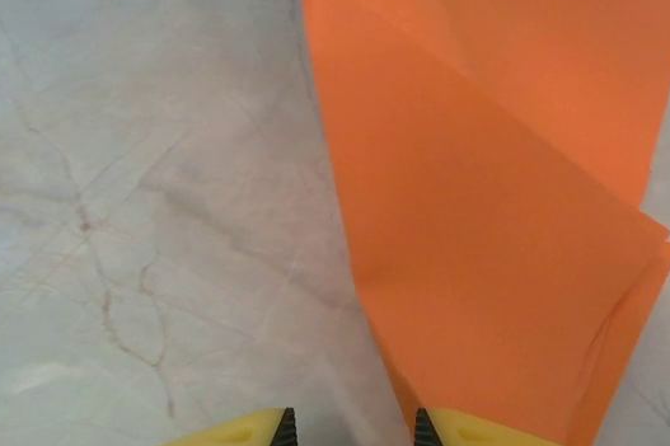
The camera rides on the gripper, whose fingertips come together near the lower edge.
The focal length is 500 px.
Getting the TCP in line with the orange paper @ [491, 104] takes 1.4 in to the right and 1.9 in up.
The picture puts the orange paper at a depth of 5.2 in.
